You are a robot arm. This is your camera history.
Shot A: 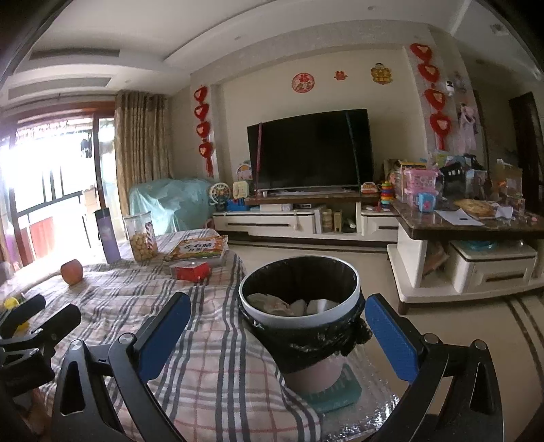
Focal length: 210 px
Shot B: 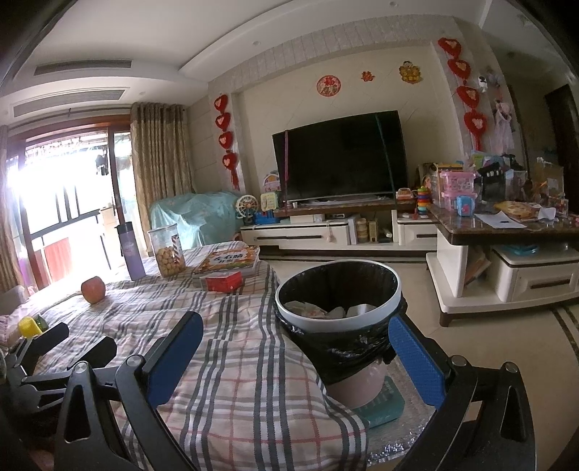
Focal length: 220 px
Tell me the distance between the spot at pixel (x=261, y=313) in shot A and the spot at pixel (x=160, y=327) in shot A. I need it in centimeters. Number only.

20.2

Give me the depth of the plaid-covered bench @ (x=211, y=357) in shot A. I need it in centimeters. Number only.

22.0

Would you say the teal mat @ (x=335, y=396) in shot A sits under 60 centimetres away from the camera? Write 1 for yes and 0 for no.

1

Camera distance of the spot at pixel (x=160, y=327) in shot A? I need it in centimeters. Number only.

7.3

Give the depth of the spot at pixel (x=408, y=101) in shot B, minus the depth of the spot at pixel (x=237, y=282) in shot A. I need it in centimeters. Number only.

109.0

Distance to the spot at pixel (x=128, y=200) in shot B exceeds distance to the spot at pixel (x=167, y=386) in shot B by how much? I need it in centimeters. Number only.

216.9

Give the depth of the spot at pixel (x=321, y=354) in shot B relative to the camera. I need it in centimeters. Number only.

25.0

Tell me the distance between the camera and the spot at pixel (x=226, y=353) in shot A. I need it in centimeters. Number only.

22.4

